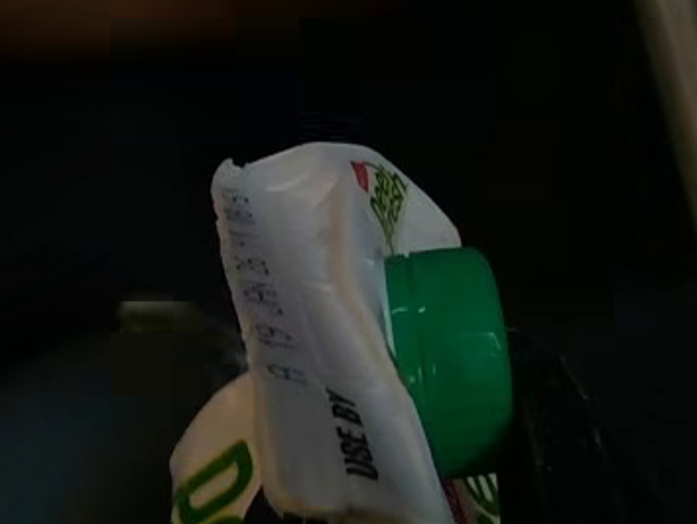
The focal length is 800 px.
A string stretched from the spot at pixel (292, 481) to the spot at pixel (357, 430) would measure 0.7 centimetres.
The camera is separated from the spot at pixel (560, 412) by 7.9 centimetres.
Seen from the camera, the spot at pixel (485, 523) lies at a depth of 9.4 centimetres.
